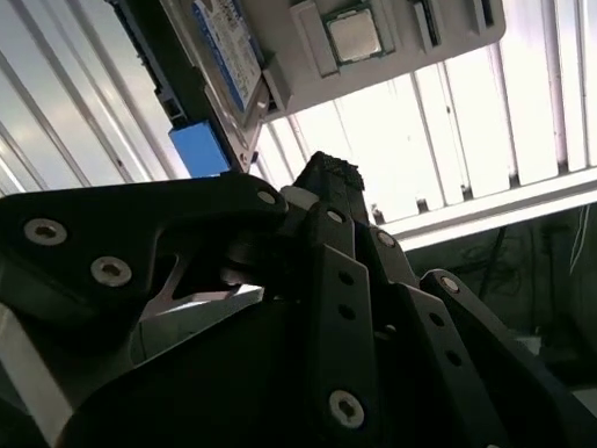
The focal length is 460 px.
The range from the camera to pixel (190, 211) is 9.4 cm.
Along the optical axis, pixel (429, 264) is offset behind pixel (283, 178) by 105.9 cm.
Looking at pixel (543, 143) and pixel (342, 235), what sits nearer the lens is pixel (342, 235).
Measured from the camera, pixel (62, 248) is 7.2 cm away.
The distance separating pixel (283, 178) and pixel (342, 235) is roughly 29.1 cm.
